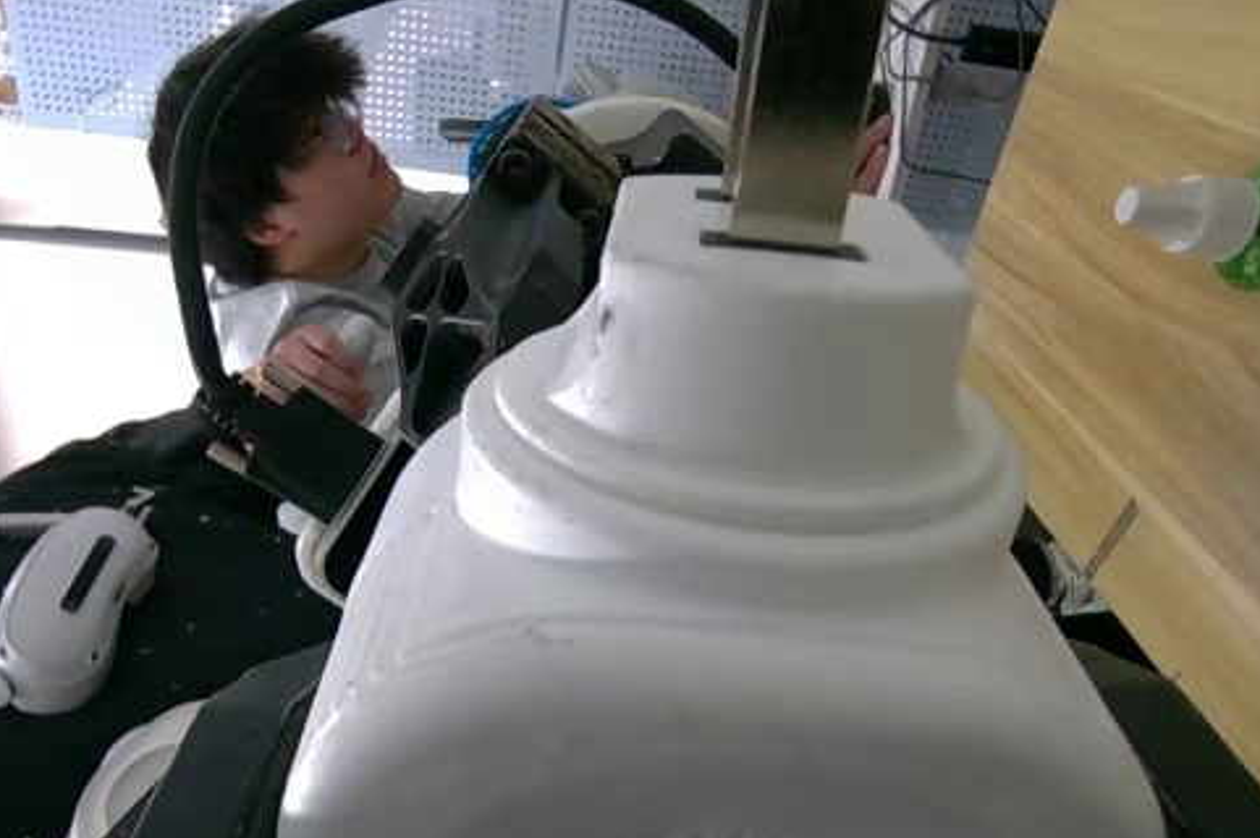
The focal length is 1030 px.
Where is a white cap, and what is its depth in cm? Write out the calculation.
Pixel: (1206, 216)
Opposite edges: (1189, 179), (1189, 252)
Size in the image = 252 − 179 = 73 px
Physical size ≈ 2.5 cm
Distance = focal length × physical size / size in the image = 1030 × 2.5 / 73 = 35.3 cm
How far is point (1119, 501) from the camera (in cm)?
47.2
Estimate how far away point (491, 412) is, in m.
0.067
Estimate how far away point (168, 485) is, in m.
0.866
